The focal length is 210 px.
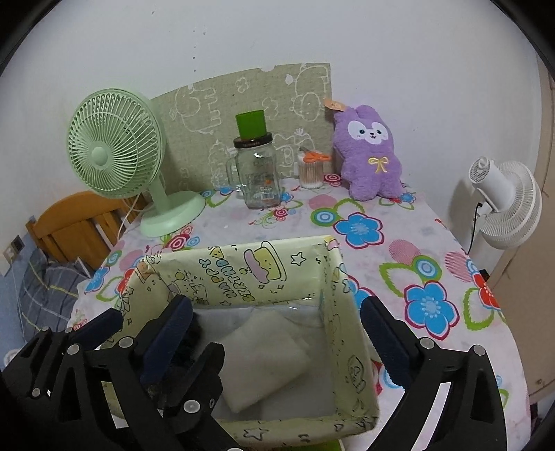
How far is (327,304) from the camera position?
0.554ft

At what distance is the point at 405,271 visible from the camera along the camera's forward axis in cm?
24.8

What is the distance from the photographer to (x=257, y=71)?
36.2 cm

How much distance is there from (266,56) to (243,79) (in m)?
0.076

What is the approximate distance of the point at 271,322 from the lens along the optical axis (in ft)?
0.640

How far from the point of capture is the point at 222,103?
40.7 cm

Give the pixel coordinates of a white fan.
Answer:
(506, 205)

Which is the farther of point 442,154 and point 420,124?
point 442,154

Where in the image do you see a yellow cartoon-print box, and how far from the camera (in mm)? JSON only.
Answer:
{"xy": [243, 274], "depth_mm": 199}

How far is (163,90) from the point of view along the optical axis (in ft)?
1.211

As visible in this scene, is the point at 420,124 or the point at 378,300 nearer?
the point at 378,300

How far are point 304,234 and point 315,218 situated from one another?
1.86 inches

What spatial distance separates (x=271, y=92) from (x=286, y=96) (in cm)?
3.5

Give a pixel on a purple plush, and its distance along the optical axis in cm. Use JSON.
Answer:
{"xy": [369, 153], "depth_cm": 36.0}

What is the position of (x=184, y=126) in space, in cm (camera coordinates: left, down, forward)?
(22.4, -27.2, 43.5)

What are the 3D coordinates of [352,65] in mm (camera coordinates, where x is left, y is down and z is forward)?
(-172, -388, 343)

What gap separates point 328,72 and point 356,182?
26.4 cm

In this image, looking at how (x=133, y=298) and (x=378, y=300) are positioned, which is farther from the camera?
(x=133, y=298)

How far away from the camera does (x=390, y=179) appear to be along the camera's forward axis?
36.5cm

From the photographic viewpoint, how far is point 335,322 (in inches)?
5.84
